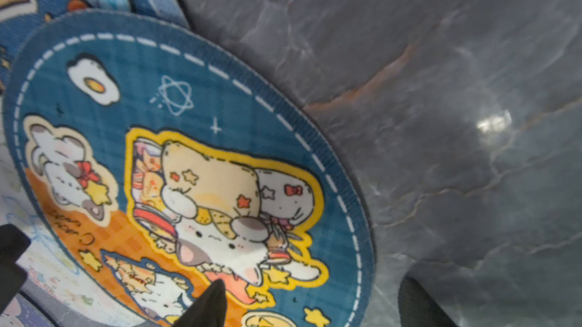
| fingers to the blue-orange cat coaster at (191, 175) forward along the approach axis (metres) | 0.020 |
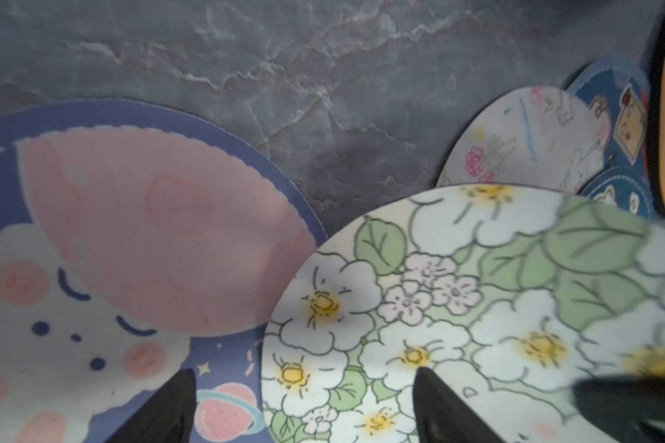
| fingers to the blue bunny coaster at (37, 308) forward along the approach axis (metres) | 0.014 |
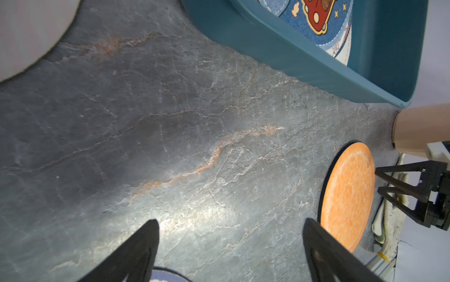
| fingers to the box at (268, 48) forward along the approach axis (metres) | 0.077 |
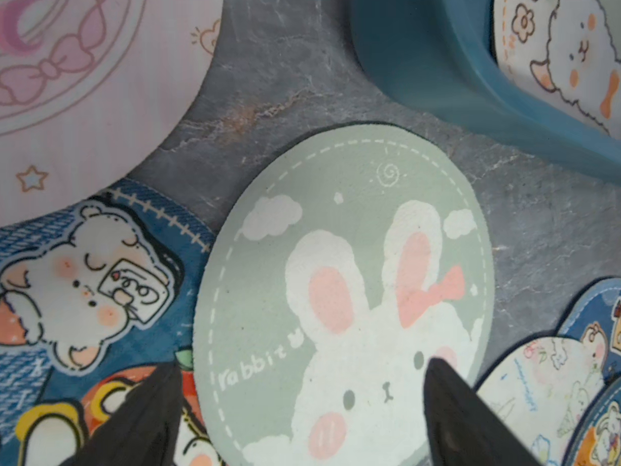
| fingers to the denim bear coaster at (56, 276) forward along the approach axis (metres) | 0.033 |
